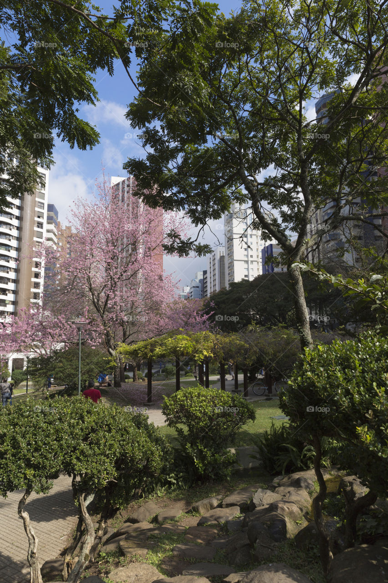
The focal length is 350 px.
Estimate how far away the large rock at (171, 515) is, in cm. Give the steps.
Endpoints: (157, 517), (182, 511)
Real span ~ 37.3 cm
Span in the image = sqrt((182 - 157)**2 + (517 - 511)**2) = 26 px
Depth = focal length * real span / span in the image = 350 * 37.3 / 26 = 502.1 cm
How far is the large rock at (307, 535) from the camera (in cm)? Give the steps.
Endpoints: (307, 525), (307, 550)
Real span ~ 24.7 cm
Span in the image = 550 - 525 = 25 px
Depth = focal length * real span / span in the image = 350 * 24.7 / 25 = 345.8 cm
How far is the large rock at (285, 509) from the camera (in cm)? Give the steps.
Endpoints: (270, 504), (302, 517)
Real span ~ 40.1 cm
Span in the image = sqrt((302 - 270)**2 + (517 - 504)**2) = 35 px
Depth = focal length * real span / span in the image = 350 * 40.1 / 35 = 401.0 cm
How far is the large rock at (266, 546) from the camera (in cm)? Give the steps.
Endpoints: (266, 534), (266, 560)
Real span ~ 25.7 cm
Span in the image = 560 - 534 = 26 px
Depth = focal length * real span / span in the image = 350 * 25.7 / 26 = 346.0 cm
